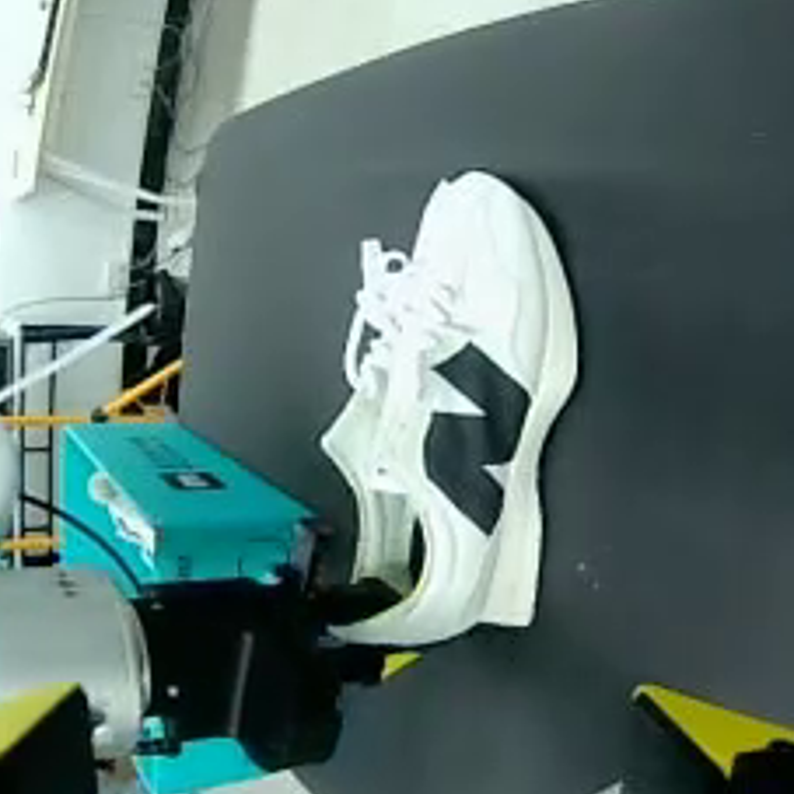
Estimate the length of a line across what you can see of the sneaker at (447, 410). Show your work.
Physical span ≈ 28.6 cm
Edge pixels: (405, 648), (490, 176)
Span in the image = √((490 - 405)² + (648 - 176)²) = 480 px
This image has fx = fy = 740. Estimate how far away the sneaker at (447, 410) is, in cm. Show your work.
Depth = focal length · physical span / span in the image = 740 · 28.6 / 480 = 44.1 cm
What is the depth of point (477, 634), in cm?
49.5
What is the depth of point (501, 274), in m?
0.40
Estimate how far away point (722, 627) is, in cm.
33.7
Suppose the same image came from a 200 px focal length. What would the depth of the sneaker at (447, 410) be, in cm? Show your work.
Depth = focal length · physical span / span in the image = 200 · 28.6 / 480 = 11.9 cm
